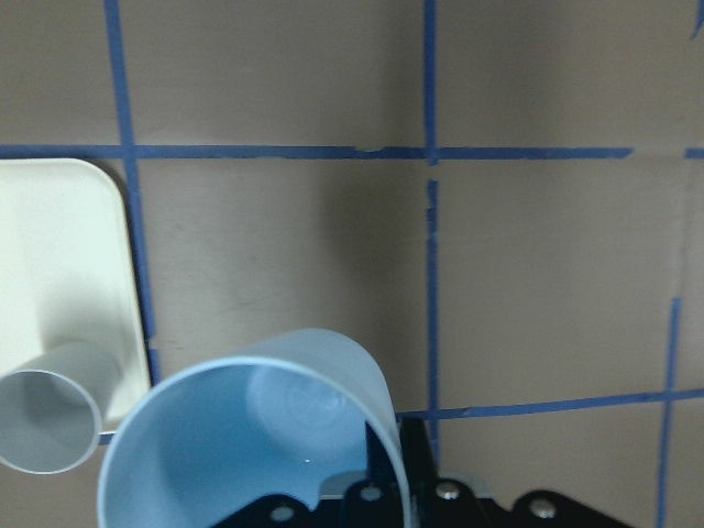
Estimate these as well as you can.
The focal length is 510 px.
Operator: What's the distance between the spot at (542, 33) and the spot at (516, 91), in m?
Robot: About 0.05 metres, straight-line.
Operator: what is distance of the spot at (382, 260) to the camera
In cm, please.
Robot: 44 centimetres, roughly.
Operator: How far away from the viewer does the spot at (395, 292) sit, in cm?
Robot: Somewhere near 45 centimetres.
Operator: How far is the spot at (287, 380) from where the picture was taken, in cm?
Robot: The spot at (287, 380) sits about 22 centimetres away.
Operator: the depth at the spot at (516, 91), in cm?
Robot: 42 centimetres from the camera.
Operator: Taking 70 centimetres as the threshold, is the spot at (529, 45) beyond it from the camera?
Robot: nope
